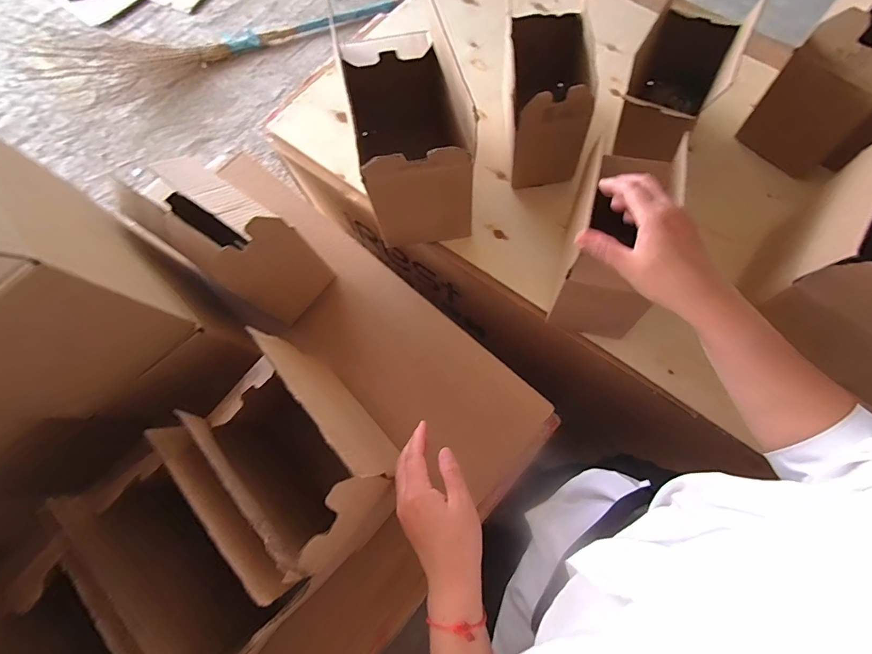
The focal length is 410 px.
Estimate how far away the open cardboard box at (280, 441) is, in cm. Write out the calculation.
Endpoints: (249, 329), (386, 491)
True span ≈ 22.7 cm
Span in the image = √((386 - 249)² + (491 - 329)²) = 212 px
Distance from the camera = focal length · true span / span in the image = 410 · 22.7 / 212 = 43.9 cm
